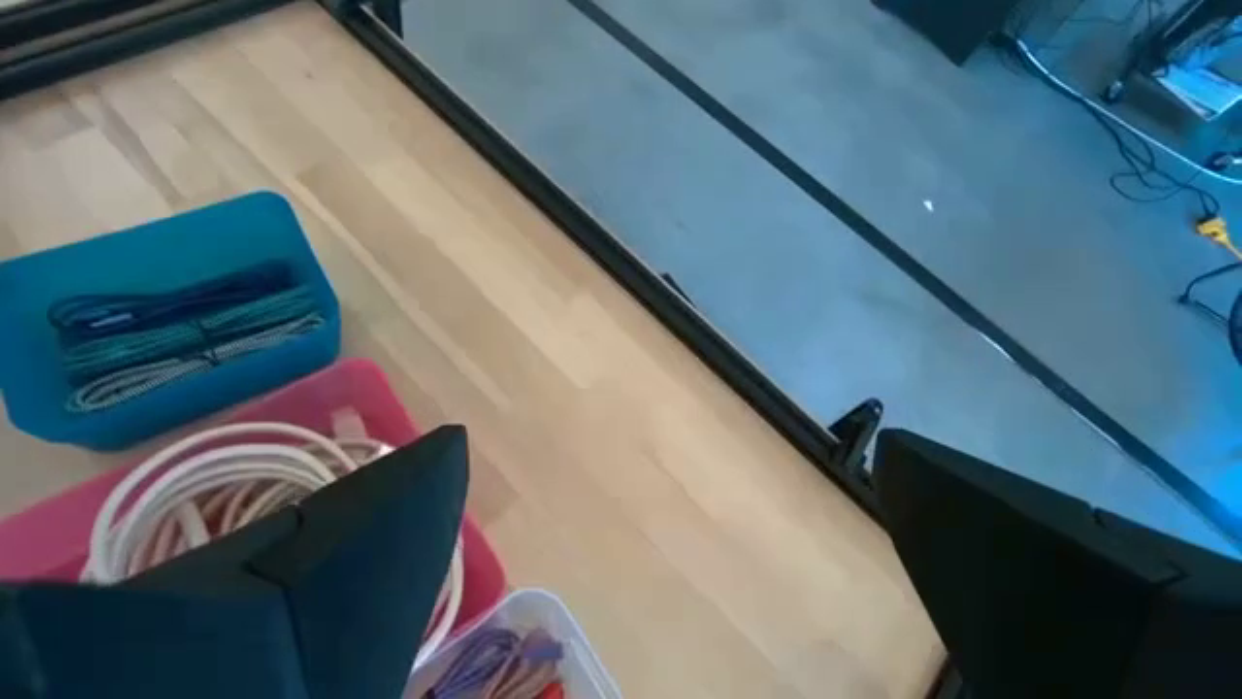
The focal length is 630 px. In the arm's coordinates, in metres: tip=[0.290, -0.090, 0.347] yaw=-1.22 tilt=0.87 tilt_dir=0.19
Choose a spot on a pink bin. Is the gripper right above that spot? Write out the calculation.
Pink bin: at (45, 532)
Spot straight below the gripper: (535, 621)
Gap right in the picture: about -0.280 m
Gap up in the picture: about 0.038 m
Picture right, in the arm's axes = (cos(yaw), sin(yaw)) = (cos(-1.22), sin(-1.22)) = (0.344, -0.939)
Picture up, in the arm's axes = (-sin(yaw), cos(yaw)) = (0.939, 0.344)
Move = gap right * picture right + gap up * picture up = -0.280 * (0.344, -0.939) + 0.038 * (0.939, 0.344) = (-0.061, 0.276) m
Target = tip + move = (0.290, -0.090) + (-0.061, 0.276) = (0.229, 0.186) m
Distance to move = sqrt((-0.061)^2 + 0.276^2) = 0.283 m
Lined up (within 0.02 m)? 0.283 >= 0.02, so no
